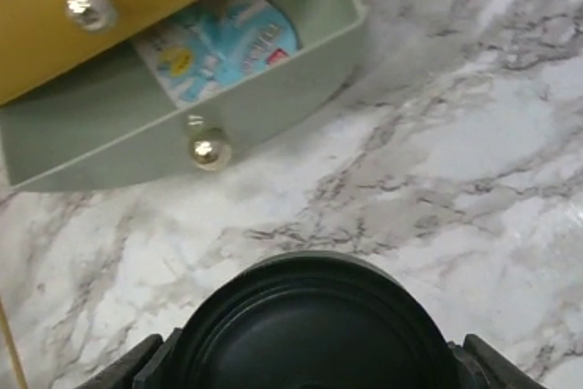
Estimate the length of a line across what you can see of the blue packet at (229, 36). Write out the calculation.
Actual span ≈ 8.4 cm
Opposite edges: (156, 77), (280, 9)
Apparent span = √((280 - 156)² + (77 - 9)²) = 141 px
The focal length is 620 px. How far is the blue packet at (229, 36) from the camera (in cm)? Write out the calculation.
Depth = focal length × actual span / apparent span = 620 × 8.4 / 141 = 36.9 cm
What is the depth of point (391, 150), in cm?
36.4
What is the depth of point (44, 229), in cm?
44.8
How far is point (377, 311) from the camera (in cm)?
12.7
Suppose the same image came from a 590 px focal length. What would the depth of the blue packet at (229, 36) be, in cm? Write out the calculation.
Depth = focal length × actual span / apparent span = 590 × 8.4 / 141 = 35.1 cm
